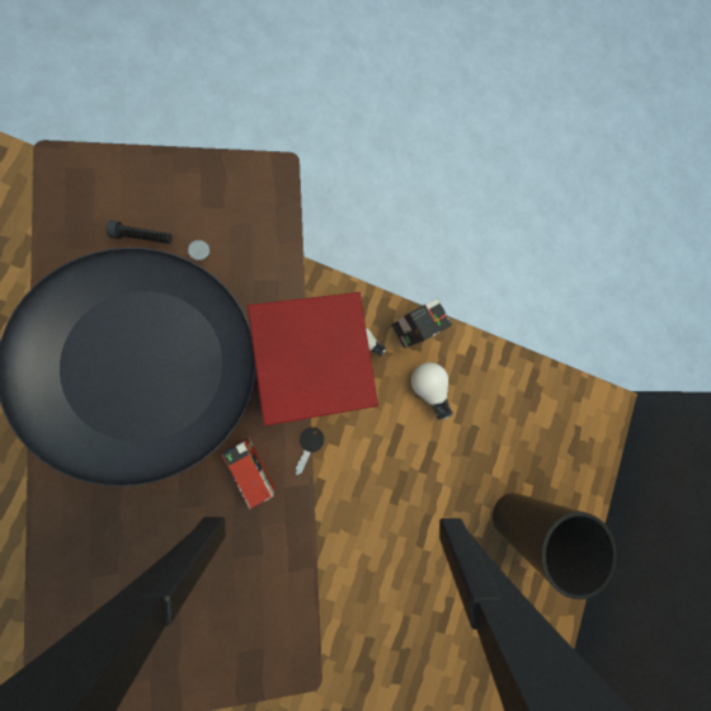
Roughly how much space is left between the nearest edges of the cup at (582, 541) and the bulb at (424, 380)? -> 101 mm
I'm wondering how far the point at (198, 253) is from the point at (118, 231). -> 67 mm
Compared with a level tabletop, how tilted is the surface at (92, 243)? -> 0 degrees
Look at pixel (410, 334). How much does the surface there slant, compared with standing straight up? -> 0 degrees
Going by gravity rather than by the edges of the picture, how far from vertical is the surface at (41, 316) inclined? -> 58 degrees
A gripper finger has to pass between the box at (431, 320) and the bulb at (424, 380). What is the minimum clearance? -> 21 mm
